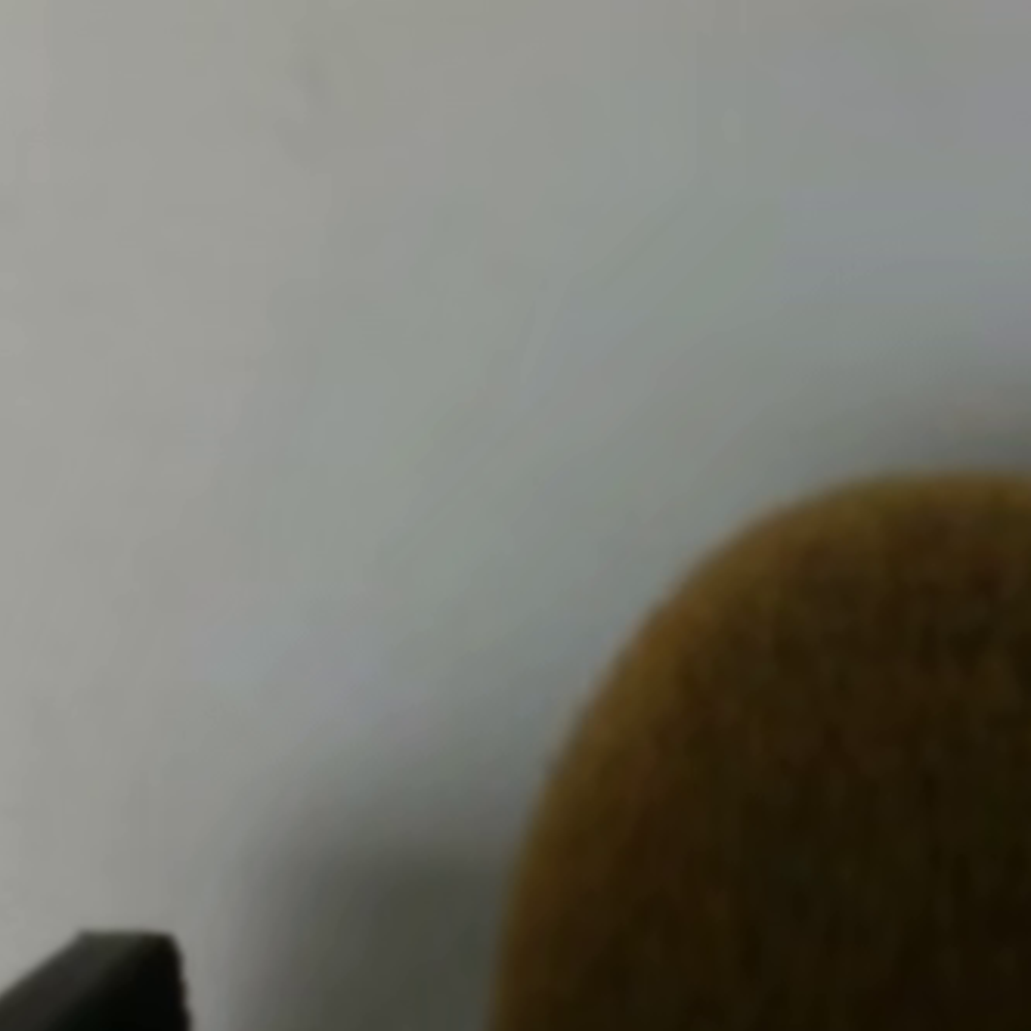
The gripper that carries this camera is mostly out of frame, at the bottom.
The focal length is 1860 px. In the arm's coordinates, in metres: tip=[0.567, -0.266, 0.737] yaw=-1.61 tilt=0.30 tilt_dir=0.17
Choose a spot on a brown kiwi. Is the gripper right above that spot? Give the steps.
Brown kiwi: at (998, 871)
Going straight down, the gripper lands at: (850, 1027)
Gap right in the picture: about 0.007 m
Gap up in the picture: about 0.018 m
Picture right, in the arm's axes = (cos(yaw), sin(yaw)) = (cos(-1.61), sin(-1.61)) = (-0.039, -0.999)
Picture up, in the arm's axes = (-sin(yaw), cos(yaw)) = (0.999, -0.039)
Move = gap right * picture right + gap up * picture up = 0.007 * (-0.039, -0.999) + 0.018 * (0.999, -0.039) = (0.018, -0.008) m
Goal = tip + move = (0.567, -0.266) + (0.018, -0.008) = (0.585, -0.274) m
Distance to move = sqrt(0.018^2 + (-0.008)^2) = 0.01970 m
Lined up (within 0.02 m)? 0.01970 < 0.02, so yes
